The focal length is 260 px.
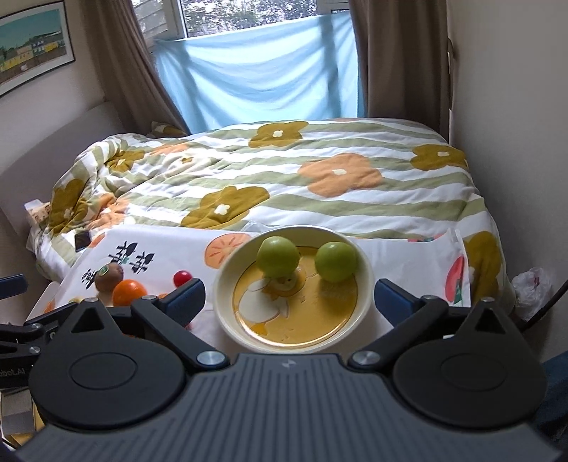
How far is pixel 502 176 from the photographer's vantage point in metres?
0.732

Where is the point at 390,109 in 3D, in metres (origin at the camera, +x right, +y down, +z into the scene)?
(0.572, -0.599, 1.300)

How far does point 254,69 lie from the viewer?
57.17 inches

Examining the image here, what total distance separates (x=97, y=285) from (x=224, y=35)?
1.573 metres

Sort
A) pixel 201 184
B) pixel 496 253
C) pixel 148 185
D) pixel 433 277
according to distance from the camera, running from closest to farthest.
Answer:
pixel 433 277
pixel 496 253
pixel 201 184
pixel 148 185

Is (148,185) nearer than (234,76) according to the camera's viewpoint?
Yes

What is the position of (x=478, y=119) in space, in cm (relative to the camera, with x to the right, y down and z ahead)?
(82.8, -42.9, 86.5)

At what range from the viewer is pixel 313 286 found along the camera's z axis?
1.112 ft

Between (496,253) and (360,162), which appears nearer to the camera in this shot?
(496,253)

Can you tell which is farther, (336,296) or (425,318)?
(336,296)

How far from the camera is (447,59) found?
969mm

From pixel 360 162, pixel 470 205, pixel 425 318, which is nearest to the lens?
pixel 425 318

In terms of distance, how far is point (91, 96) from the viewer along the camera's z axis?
1328mm

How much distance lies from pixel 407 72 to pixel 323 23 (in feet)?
1.809

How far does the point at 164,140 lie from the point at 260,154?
756mm

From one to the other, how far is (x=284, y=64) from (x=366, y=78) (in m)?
0.493

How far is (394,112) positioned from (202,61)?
1231 millimetres

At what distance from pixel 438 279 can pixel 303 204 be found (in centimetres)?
52.6

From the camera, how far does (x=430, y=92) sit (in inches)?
45.79

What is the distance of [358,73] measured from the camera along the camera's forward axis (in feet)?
4.267

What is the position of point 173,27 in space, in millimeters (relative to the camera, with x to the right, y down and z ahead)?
(-753, -1262, 1291)

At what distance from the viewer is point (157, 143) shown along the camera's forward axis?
1419mm

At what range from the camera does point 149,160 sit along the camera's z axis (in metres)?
1.228
